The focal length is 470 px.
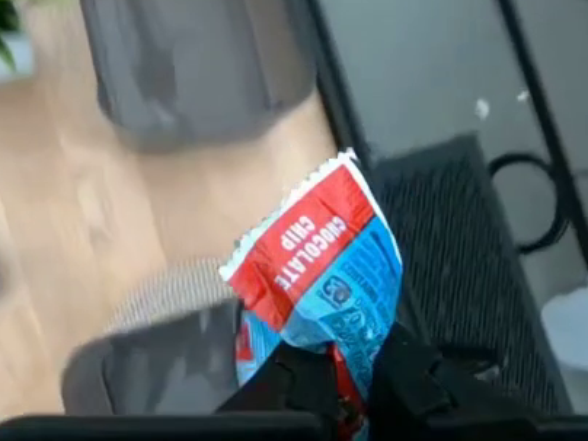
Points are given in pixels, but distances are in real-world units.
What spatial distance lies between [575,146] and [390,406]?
5.893 ft

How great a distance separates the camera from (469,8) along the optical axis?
1542 millimetres

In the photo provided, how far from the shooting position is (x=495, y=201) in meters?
0.774

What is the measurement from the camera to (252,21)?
1.308ft

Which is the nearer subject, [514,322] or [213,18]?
[213,18]

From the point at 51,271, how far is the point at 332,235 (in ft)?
0.996

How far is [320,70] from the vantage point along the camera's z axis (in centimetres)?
39.9

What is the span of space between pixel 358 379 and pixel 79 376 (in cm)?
29.7

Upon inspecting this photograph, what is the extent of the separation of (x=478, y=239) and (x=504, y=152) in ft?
2.837

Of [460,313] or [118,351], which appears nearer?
[118,351]

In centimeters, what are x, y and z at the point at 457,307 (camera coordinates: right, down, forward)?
(25.0, 13.4, 71.7)

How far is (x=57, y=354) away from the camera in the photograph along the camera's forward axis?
1.055 ft

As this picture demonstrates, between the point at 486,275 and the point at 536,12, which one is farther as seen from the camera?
the point at 536,12

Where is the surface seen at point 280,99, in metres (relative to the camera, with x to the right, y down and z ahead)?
(-0.011, -0.097, 0.384)

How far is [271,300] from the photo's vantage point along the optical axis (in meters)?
0.080

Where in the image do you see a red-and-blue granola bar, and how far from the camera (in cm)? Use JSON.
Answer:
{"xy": [322, 275], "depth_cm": 8.1}

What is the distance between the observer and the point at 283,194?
1.264ft

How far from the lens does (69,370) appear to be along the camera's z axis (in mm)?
321
